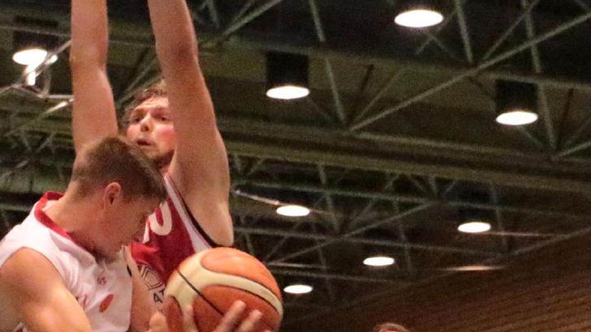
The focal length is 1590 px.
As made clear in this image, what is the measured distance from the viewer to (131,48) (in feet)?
55.1

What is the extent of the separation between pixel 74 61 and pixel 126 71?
1116cm

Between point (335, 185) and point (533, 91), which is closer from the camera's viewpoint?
point (533, 91)

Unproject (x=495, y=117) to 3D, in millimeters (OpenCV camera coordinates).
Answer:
(2156, -520, 17209)

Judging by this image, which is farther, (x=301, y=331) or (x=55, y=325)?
(x=301, y=331)

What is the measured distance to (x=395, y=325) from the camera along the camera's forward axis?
8456 millimetres

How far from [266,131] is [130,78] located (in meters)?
1.63

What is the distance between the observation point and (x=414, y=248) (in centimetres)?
2348

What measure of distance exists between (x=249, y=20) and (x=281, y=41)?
70 centimetres

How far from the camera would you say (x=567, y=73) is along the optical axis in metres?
16.5

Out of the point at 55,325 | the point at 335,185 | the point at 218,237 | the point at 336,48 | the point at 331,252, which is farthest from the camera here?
the point at 331,252

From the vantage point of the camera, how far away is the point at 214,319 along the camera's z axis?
433cm

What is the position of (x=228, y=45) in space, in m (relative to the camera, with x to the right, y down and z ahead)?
(-0.64, -1.15, 15.10)

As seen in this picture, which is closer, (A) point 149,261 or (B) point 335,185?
(A) point 149,261

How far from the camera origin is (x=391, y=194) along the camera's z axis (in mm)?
20290

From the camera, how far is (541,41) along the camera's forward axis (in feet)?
54.0

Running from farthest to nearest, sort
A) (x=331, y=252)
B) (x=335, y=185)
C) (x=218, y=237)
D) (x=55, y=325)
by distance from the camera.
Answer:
(x=331, y=252) > (x=335, y=185) > (x=218, y=237) > (x=55, y=325)

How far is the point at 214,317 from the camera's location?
4332 millimetres

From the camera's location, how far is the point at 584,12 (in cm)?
1541

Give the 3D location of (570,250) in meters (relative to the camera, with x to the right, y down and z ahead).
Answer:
(3.74, 1.16, 21.79)

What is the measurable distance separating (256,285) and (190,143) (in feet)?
3.22

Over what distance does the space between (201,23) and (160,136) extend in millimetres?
9199

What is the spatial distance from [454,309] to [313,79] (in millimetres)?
7277
